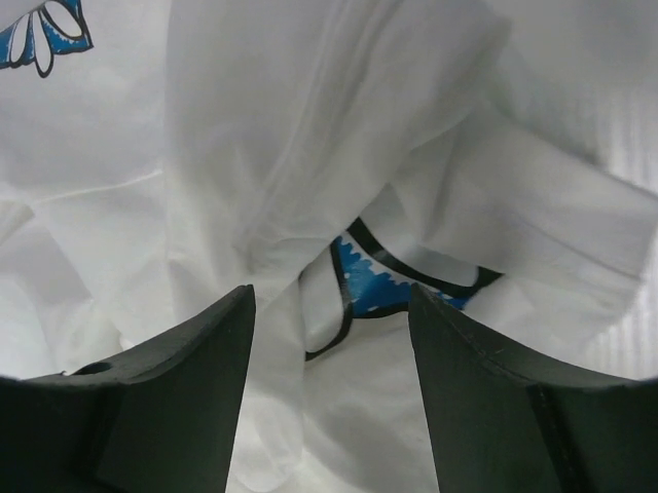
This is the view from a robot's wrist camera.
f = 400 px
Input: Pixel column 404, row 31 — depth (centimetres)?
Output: 14.5 cm
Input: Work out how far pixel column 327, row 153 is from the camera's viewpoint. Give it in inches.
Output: 6.4 in
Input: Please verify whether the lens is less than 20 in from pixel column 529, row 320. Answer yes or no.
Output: Yes
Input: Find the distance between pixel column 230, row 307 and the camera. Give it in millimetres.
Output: 118 mm
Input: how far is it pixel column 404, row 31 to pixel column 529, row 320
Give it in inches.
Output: 5.0 in
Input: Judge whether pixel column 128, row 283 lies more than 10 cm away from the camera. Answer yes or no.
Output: Yes
